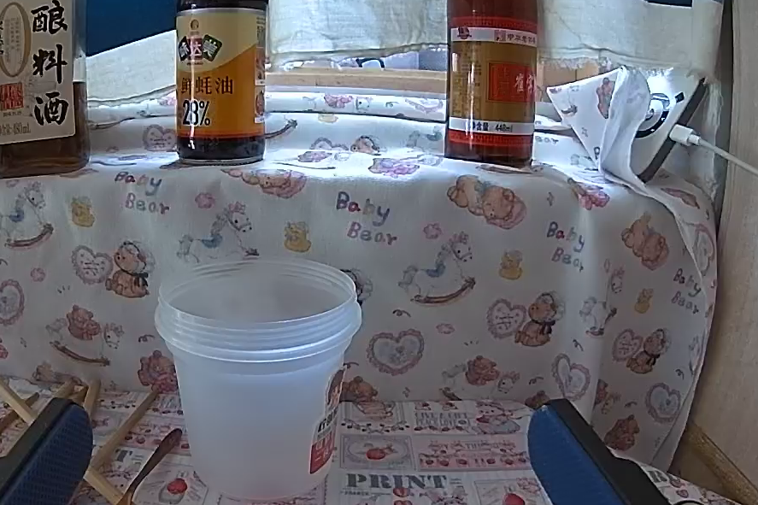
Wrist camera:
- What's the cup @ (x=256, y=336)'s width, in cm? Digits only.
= 7.6
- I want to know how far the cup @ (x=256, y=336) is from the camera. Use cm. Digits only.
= 21.0
